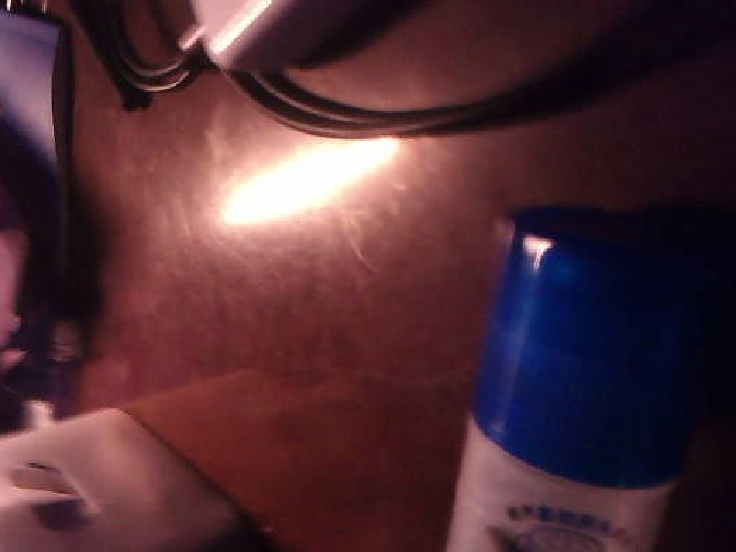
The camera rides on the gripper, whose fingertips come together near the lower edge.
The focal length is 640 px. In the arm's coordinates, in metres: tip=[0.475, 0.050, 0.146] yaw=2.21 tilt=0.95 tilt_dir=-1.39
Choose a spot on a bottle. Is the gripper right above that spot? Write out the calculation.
Bottle: pixel (581, 421)
Spot straight below the gripper: (464, 449)
Offset right in the picture ≈ 0.022 m
Offset up in the picture ≈ 0.013 m
Picture right, in the arm's axes = (cos(yaw), sin(yaw)) = (cos(2.21), sin(2.21)) = (-0.597, 0.803)
Picture up, in the arm's axes = (-sin(yaw), cos(yaw)) = (-0.803, -0.597)
Move = offset right · picture right + offset up · picture up = 0.022 · (-0.597, 0.803) + 0.013 · (-0.803, -0.597) = (-0.024, 0.010) m
New position = tip + move = (0.475, 0.050) + (-0.024, 0.010) = (0.451, 0.060) m
Distance to move = √((-0.024)² + 0.010²) = 0.026 m
Lined up (within 0.02 m)? 0.026 ≥ 0.02, so no
